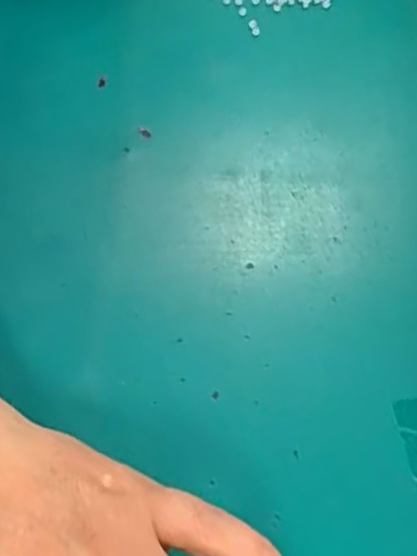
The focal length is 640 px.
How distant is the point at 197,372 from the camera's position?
12.20 inches

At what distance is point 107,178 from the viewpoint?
36.2cm

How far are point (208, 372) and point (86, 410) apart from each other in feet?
0.194

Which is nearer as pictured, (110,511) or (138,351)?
(110,511)

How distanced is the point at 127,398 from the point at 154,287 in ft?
0.186

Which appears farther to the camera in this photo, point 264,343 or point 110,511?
point 264,343

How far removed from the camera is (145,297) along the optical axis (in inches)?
12.87

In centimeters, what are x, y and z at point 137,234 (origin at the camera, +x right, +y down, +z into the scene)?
(-3.8, -2.4, 34.5)

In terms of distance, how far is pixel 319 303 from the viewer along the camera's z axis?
12.79 inches

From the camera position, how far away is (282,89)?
392 millimetres

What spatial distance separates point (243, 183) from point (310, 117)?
2.67 inches

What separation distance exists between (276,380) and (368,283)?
7.0cm

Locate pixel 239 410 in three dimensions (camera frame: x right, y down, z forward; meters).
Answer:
(0.014, 0.059, 0.301)

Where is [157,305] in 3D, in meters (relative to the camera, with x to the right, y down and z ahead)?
(-0.025, 0.013, 0.325)

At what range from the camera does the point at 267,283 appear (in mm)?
330

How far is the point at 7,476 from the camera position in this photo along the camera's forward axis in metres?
0.226

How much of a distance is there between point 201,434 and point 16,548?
107mm

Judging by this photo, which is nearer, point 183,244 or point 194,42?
point 183,244

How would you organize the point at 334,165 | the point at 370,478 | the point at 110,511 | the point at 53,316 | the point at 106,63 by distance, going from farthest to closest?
the point at 106,63, the point at 334,165, the point at 53,316, the point at 370,478, the point at 110,511

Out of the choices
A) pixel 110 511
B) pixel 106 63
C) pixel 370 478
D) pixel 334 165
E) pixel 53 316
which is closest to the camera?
pixel 110 511

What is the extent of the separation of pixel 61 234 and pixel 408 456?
20.2cm

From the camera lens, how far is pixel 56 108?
1.255ft

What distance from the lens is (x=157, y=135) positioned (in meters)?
0.373
